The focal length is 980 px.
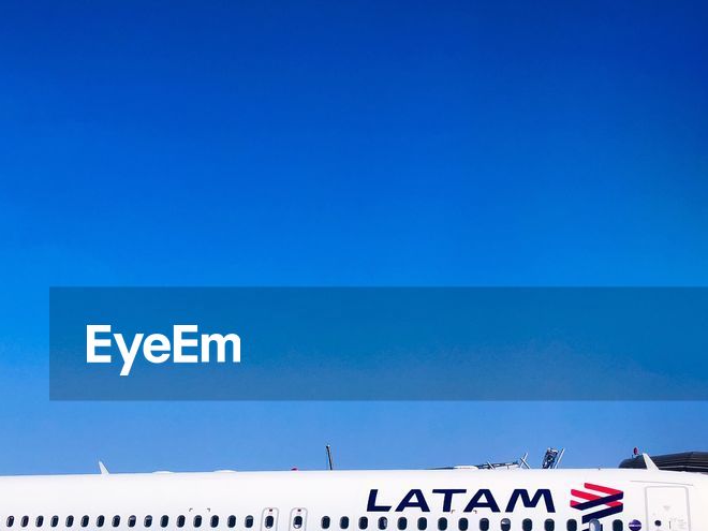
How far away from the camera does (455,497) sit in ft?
72.3

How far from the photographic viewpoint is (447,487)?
73.3 ft

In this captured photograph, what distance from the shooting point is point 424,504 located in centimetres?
2208

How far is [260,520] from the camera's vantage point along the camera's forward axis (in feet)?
76.5

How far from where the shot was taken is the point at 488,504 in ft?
71.3

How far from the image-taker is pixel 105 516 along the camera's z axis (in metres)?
25.3

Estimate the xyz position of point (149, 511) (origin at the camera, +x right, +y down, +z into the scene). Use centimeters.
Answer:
(-535, 646, 2488)

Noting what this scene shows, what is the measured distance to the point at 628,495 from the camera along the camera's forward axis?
21086mm

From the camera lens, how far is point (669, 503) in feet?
68.2

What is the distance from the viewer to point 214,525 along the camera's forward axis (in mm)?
23793
